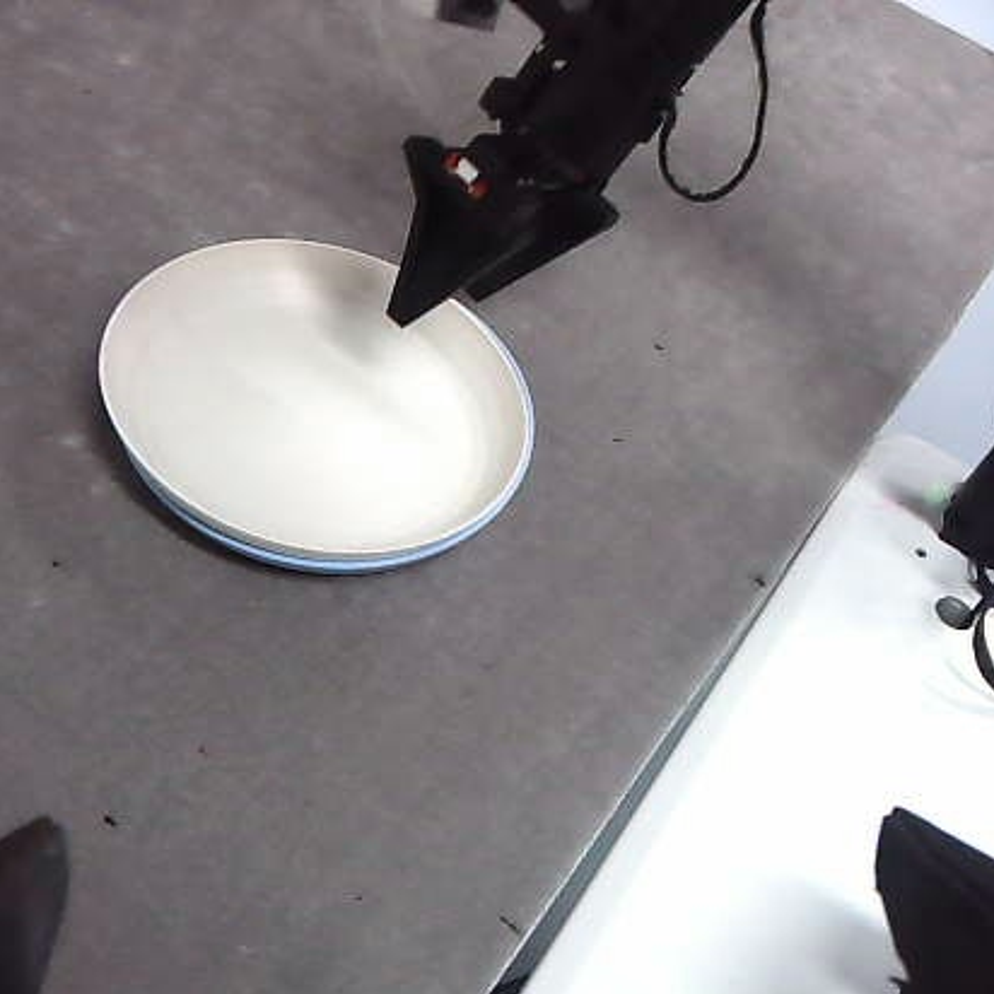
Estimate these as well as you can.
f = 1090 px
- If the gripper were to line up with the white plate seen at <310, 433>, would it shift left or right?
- Left
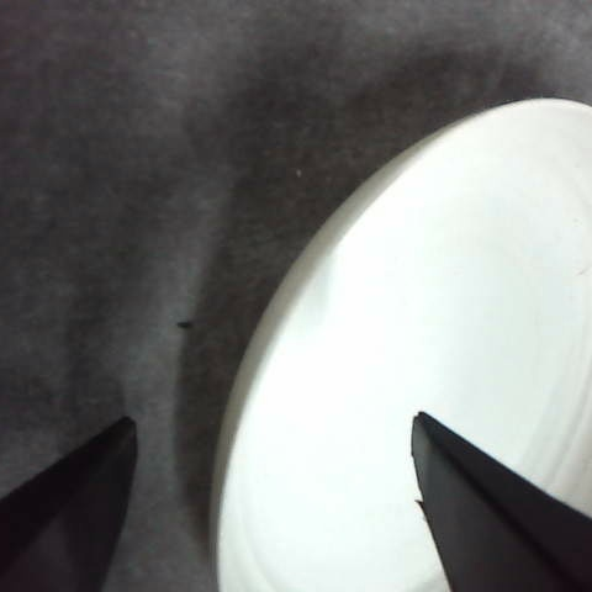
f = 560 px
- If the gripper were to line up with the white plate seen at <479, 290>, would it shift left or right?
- Right
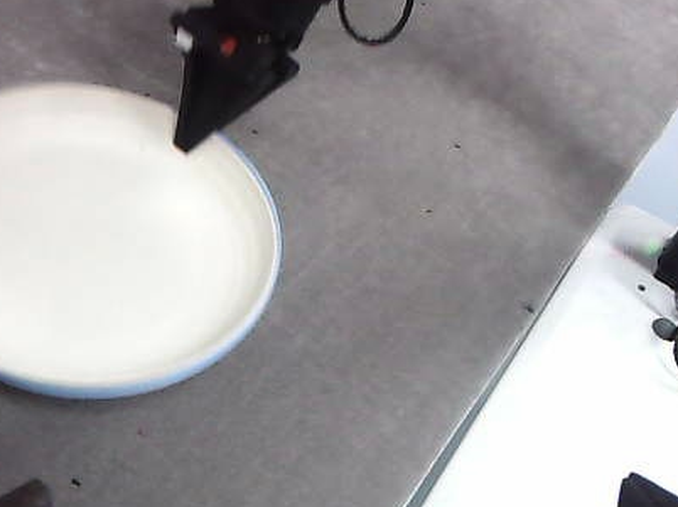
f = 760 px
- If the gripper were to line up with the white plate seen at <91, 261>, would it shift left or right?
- Left
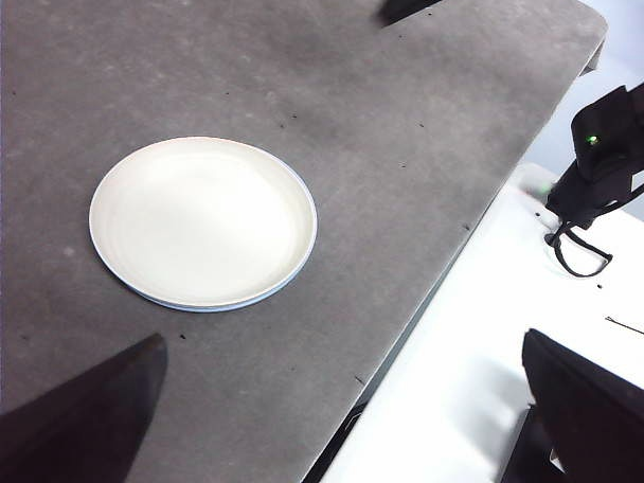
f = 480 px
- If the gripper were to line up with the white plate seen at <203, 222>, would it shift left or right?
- Left
